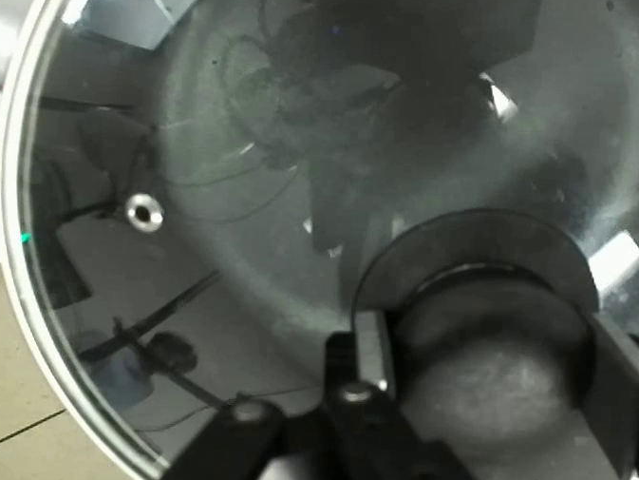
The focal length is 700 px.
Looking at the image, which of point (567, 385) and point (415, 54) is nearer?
point (567, 385)

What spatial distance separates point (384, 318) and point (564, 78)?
16.6 centimetres

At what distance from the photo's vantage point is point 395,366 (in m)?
0.159

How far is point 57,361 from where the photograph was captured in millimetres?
219

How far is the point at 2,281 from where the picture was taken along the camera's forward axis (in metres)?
1.167

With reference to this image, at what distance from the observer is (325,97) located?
284 mm

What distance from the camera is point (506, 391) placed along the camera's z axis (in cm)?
15.3

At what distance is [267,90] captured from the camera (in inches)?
10.93

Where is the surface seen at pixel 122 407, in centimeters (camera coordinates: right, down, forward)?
(-6.6, 5.6, 23.4)

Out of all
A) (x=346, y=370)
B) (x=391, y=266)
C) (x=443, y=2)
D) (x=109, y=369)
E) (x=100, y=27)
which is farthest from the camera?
(x=443, y=2)

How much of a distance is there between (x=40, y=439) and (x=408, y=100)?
1.267 m

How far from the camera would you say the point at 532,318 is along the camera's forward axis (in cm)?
15.5

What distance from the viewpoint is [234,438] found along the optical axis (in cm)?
11.0

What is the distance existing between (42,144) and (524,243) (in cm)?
13.7

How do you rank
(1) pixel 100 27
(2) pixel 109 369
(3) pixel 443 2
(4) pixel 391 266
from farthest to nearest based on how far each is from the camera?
(3) pixel 443 2 > (2) pixel 109 369 > (1) pixel 100 27 > (4) pixel 391 266

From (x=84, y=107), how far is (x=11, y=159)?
31mm

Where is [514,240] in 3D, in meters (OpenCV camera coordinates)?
(0.048, 0.000, 0.169)

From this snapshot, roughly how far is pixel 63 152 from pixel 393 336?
119 mm

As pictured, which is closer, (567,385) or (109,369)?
(567,385)

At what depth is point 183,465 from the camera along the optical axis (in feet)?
0.343

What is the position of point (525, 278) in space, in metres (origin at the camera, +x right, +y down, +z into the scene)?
(0.049, 0.009, 0.162)

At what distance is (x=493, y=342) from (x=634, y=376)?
1.23 inches
